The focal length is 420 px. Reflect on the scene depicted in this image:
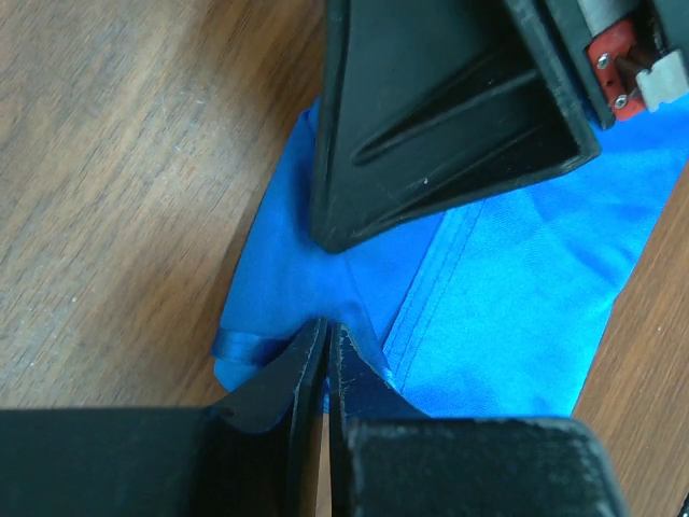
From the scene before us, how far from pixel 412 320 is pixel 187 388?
0.086 m

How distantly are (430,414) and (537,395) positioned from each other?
5.3cm

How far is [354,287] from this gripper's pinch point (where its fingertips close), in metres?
0.020

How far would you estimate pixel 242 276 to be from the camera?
0.139m

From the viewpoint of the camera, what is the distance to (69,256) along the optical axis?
0.412 feet

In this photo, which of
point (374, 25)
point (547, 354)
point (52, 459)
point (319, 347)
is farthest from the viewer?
point (547, 354)

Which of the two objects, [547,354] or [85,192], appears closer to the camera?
[85,192]

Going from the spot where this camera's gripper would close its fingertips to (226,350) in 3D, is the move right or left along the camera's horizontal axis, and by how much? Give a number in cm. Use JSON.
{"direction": "left", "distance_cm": 3.2}

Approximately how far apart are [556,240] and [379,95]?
0.125m

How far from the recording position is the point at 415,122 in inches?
3.87

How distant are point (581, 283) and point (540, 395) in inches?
2.11

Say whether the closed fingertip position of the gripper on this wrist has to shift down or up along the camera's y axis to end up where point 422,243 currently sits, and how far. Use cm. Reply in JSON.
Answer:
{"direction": "up", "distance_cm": 3.1}

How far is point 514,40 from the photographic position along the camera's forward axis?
0.086 m

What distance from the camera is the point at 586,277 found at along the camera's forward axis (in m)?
0.189

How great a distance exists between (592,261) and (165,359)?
0.593 ft

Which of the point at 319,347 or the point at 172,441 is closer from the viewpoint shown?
the point at 172,441

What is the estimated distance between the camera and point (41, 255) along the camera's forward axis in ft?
0.404

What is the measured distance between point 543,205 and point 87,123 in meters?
0.173

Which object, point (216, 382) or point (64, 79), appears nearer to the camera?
point (64, 79)

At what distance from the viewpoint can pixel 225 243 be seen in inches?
5.57

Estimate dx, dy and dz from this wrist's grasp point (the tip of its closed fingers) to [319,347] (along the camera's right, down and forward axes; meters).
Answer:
(-0.001, -0.001, -0.032)

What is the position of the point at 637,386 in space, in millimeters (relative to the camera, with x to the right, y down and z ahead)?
(155, 67, 224)

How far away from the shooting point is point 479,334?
6.94 inches

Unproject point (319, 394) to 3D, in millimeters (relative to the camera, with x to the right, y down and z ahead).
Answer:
(-6, 26, 84)

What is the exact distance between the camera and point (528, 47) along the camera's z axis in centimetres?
7.5

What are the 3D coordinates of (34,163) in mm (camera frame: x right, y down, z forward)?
(-92, -29, 120)

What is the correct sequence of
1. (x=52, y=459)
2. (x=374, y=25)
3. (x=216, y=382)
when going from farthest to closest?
(x=216, y=382) → (x=374, y=25) → (x=52, y=459)
